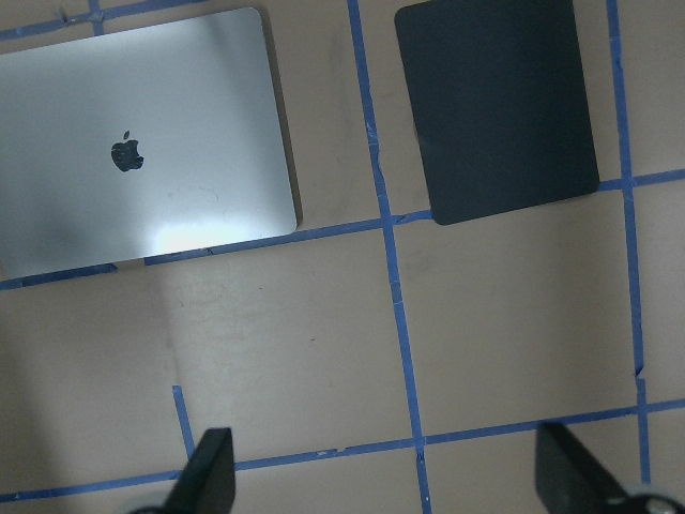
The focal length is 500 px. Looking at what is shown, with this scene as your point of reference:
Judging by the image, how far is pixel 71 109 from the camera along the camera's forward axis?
48.2 cm

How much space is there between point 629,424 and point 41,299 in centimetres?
63.5

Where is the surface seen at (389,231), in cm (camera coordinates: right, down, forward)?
(4.4, -2.5, 49.9)

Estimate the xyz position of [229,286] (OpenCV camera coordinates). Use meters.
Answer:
(-0.118, 0.030, 0.512)

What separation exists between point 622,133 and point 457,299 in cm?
22.5

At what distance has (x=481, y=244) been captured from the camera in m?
0.499

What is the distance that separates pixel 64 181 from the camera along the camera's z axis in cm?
49.2

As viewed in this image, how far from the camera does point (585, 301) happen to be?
50.6 centimetres

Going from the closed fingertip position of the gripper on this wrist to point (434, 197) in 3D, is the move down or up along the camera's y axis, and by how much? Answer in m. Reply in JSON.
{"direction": "up", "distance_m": 0.116}

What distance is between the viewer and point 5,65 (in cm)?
47.6

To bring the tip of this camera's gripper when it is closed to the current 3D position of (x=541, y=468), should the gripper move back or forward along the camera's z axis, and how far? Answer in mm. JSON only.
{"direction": "back", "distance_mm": 19}

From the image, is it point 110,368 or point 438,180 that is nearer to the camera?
point 438,180

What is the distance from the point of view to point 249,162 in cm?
48.6

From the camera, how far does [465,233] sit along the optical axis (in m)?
0.497

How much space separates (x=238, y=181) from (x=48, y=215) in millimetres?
195

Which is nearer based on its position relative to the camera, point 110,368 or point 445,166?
point 445,166

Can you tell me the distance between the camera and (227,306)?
51.5 centimetres

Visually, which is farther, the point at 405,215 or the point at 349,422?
the point at 349,422

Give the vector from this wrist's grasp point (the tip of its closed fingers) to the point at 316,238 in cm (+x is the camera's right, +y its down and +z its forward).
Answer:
(-4.0, -7.7, 34.1)

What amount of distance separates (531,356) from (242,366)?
30.2 cm

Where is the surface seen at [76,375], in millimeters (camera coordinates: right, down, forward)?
(-287, 127, 533)

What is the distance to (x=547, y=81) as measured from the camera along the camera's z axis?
1.543 ft

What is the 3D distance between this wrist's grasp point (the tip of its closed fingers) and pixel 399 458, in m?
0.414

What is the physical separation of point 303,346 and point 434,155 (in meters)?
0.235

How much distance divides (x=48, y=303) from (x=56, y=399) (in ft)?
0.354
